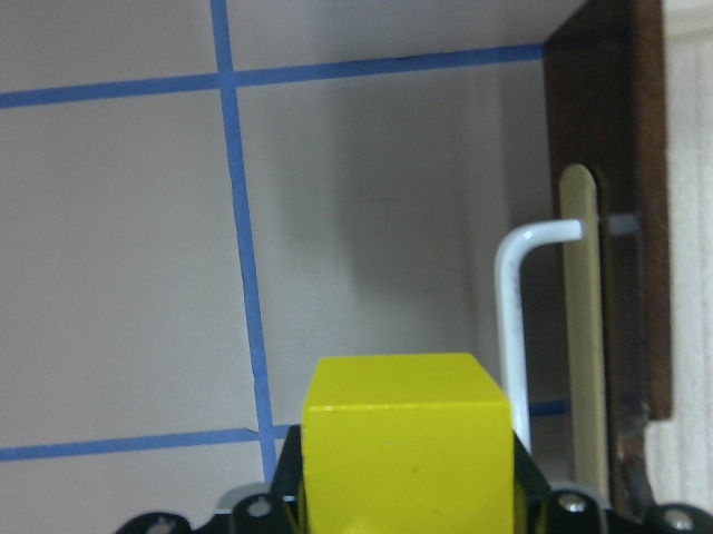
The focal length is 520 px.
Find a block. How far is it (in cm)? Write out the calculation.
Position in the image: (407, 434)
Edges: (302, 443), (513, 443)
Size in pixels = 513 - 302 = 211 px
Real size ≈ 5.0 cm
Distance = focal length * real size / size in pixels = 520 * 5.0 / 211 = 12.3 cm
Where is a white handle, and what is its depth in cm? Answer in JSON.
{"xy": [526, 238], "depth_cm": 19.4}
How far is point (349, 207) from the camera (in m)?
0.34
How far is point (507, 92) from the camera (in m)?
0.34
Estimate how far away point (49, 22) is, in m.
0.32
